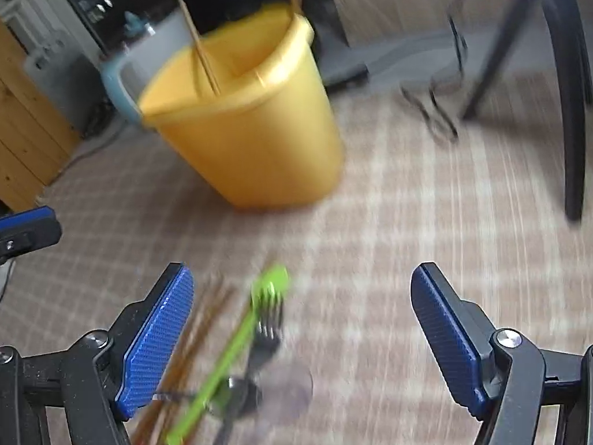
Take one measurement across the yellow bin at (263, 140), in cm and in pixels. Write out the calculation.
Actual size ≈ 17.1 cm
Edge pixels: (215, 30), (262, 208)
Size in the image = √((262 − 215)² + (208 − 30)²) = 184 px
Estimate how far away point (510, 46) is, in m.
0.219
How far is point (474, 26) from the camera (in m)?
0.413
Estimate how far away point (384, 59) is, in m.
0.433
